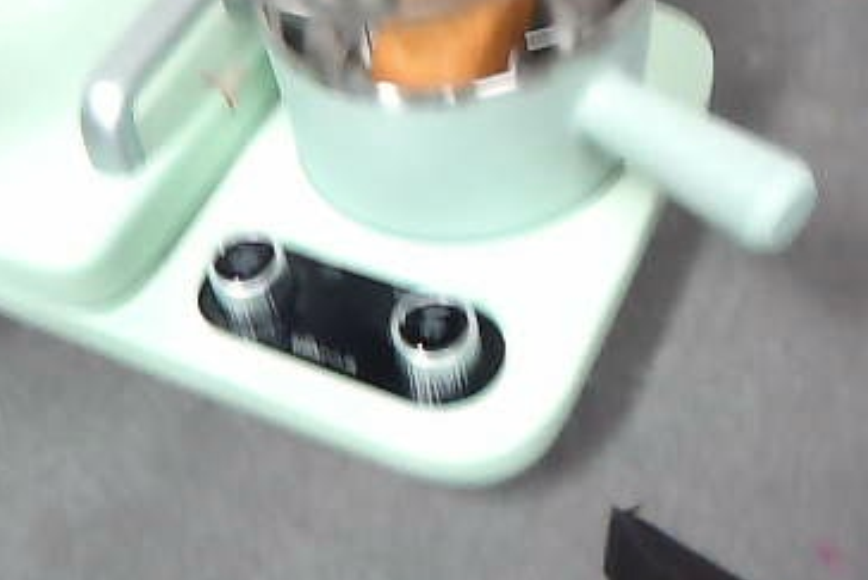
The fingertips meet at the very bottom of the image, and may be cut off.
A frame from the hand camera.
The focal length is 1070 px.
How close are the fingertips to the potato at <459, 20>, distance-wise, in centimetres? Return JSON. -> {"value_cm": 32.7}
